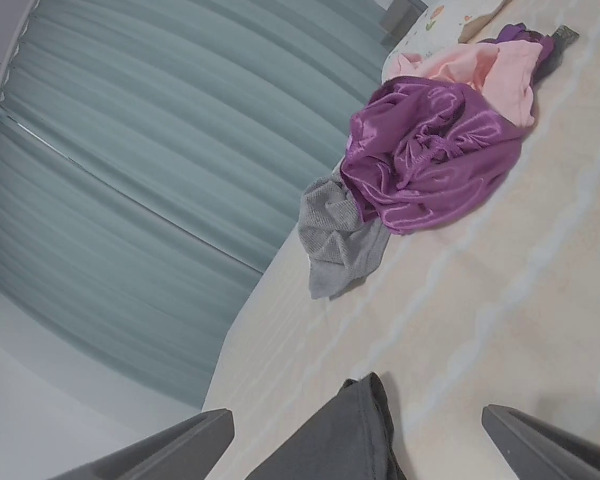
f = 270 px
Input: Find the distance between point (494, 343) and the camera. [inches]
Output: 4.8
Input: Estimate the camera's range to point (467, 74). [inches]
Output: 8.9
Input: Which is nearest the camera out of point (300, 96) and point (475, 467)?
Output: point (475, 467)
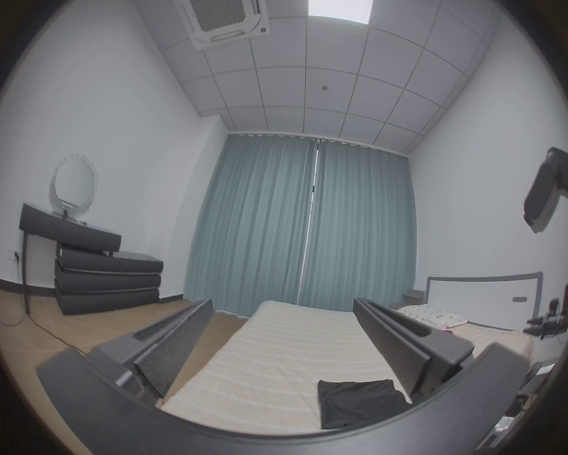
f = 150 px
Input: Find the distance between point (362, 134) and the camera. [inches]
Output: 80.3
Input: Estimate the camera's range to point (343, 184). [inches]
Output: 83.7
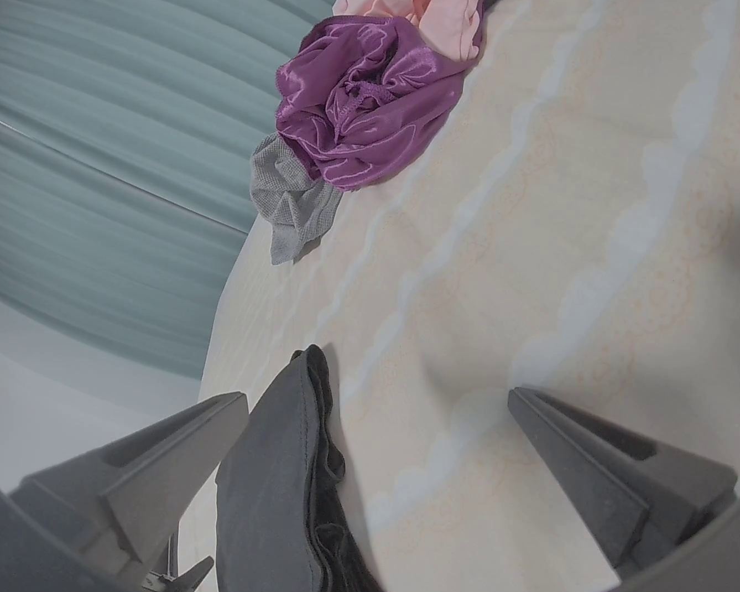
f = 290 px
Input: Find the distance between point (395, 456) and the camera. [inches]
Output: 5.3
Input: Estimate the camera's range to point (585, 156). [inches]
Output: 3.5
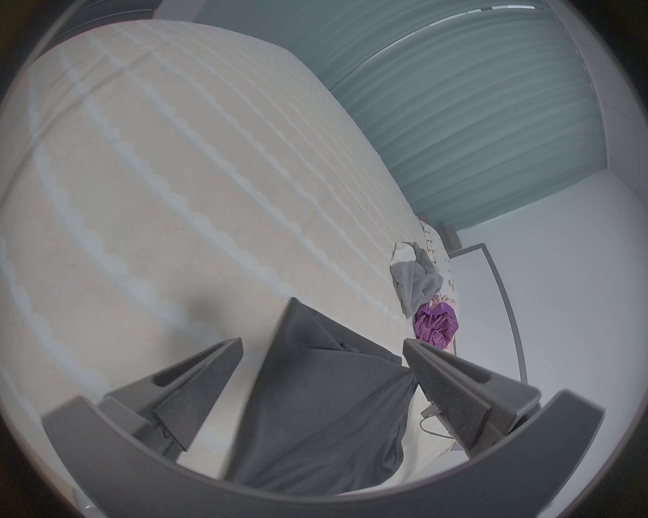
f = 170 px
Input: Find the distance between point (269, 346) and the camera. [inches]
Output: 6.0
Input: Estimate the camera's range to point (315, 258). [inches]
Output: 9.4
